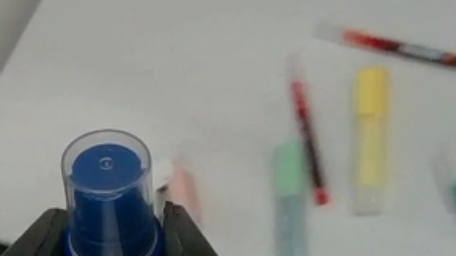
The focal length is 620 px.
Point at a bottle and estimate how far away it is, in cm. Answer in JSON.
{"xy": [114, 239], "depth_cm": 12.1}
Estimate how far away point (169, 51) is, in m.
0.642
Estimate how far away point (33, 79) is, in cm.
76.1
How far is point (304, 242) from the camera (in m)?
0.468
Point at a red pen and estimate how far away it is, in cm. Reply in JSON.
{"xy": [299, 98], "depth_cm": 52.1}
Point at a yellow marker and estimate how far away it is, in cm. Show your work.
Position in the image: (373, 80)
Endpoints: (369, 214), (372, 68)
Span in the image = √((372 - 369)² + (214 - 68)²) = 146 px
True span ≈ 11.5 cm
Distance = focal length · true span / span in the image = 620 · 11.5 / 146 = 48.8 cm
